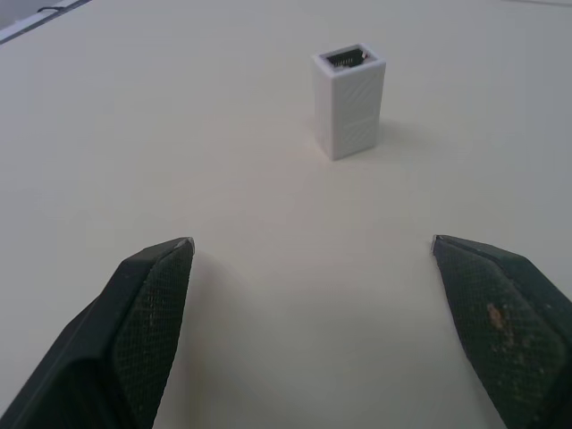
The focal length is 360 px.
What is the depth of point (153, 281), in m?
0.072
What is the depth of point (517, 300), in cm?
6.4
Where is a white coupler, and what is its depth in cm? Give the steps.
Position in the image: (350, 99)
Edges: (347, 46), (353, 154)
Size in pixels = √((353 − 347)² + (154 − 46)²) = 108 px
Real size ≈ 3.8 cm
Distance from the camera = focal length × real size / size in pixels = 360 × 3.8 / 108 = 12.7 cm
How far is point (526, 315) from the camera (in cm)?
6.1
